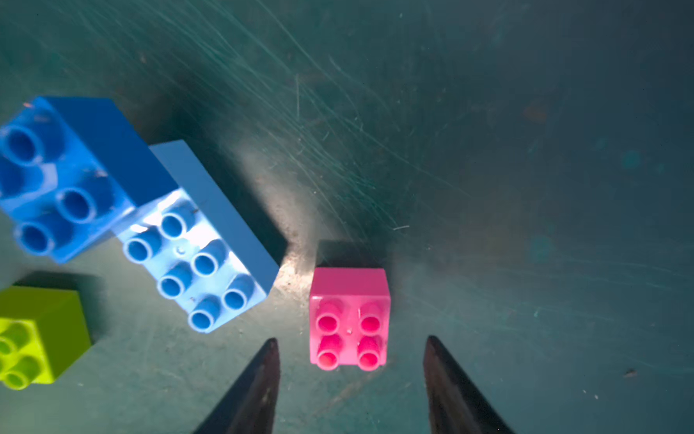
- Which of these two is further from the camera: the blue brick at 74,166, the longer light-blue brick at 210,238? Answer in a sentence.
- Seen from the camera, of the blue brick at 74,166 and the longer light-blue brick at 210,238 the further one is the longer light-blue brick.
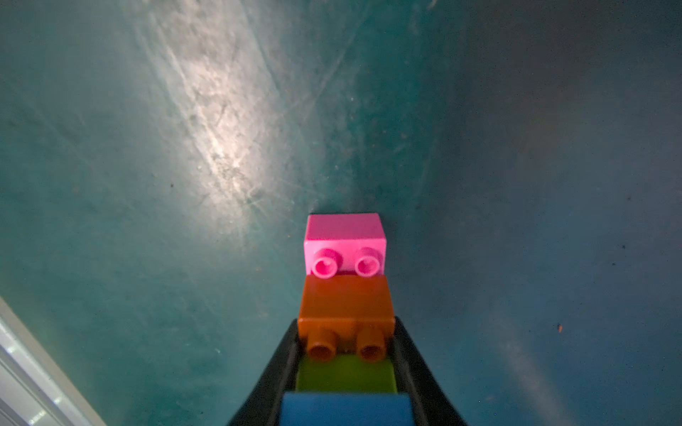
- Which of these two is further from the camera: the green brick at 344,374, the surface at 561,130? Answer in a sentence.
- Seen from the camera, of the green brick at 344,374 and the surface at 561,130 the further one is the surface at 561,130.
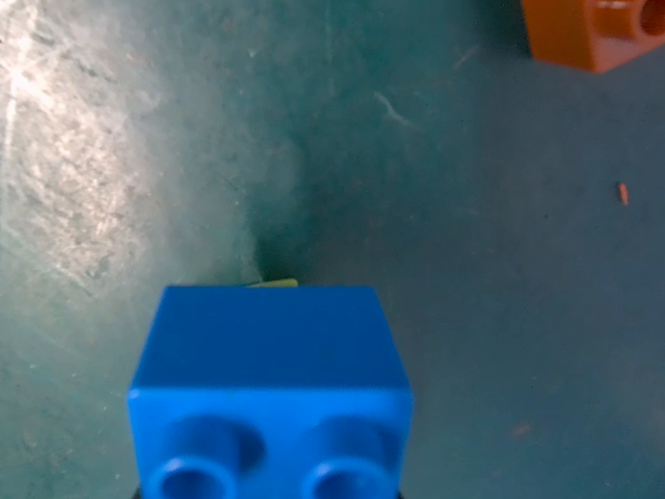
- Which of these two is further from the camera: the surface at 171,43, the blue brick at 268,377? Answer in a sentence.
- Seen from the camera, of the surface at 171,43 and the blue brick at 268,377 the further one is the surface at 171,43.
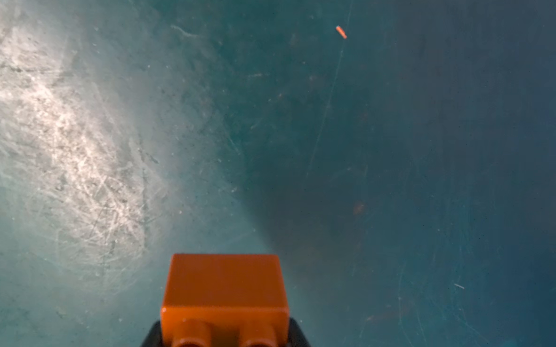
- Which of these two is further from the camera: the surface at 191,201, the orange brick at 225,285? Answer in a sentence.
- Seen from the camera, of the surface at 191,201 and the orange brick at 225,285 the further one is the surface at 191,201.
